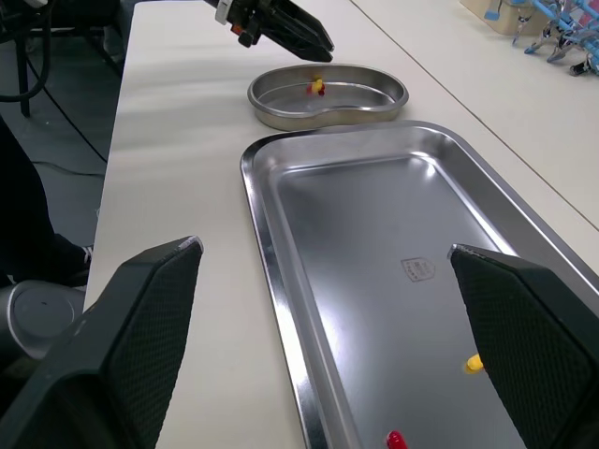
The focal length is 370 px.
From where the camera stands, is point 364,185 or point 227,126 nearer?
point 364,185

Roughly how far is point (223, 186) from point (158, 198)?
0.06m

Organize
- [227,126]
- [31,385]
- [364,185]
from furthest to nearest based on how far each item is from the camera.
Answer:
1. [227,126]
2. [364,185]
3. [31,385]

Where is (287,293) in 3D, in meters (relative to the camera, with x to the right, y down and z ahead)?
(-0.007, 0.040, 0.224)

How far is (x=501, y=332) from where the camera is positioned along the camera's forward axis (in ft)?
0.25

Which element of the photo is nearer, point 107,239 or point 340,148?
point 107,239

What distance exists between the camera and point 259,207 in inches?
10.99

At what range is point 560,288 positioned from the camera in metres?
0.07

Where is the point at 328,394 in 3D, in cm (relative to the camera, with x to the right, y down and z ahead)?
(1.6, 9.5, 20.6)

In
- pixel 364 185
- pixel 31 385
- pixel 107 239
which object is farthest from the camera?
pixel 364 185

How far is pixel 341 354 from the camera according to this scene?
0.734 ft

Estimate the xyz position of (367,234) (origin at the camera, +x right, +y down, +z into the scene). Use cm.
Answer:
(5.4, 0.5, 29.1)

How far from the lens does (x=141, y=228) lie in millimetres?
297

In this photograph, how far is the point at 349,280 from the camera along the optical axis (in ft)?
0.86

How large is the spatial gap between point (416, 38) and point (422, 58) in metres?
0.08

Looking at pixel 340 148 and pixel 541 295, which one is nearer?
pixel 541 295

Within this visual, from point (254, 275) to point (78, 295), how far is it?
0.25m

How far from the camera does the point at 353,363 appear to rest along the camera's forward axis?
220 millimetres

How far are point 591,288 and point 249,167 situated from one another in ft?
0.87

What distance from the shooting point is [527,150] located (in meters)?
0.38

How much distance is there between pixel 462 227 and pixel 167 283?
0.28m

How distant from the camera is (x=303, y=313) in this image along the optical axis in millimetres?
240
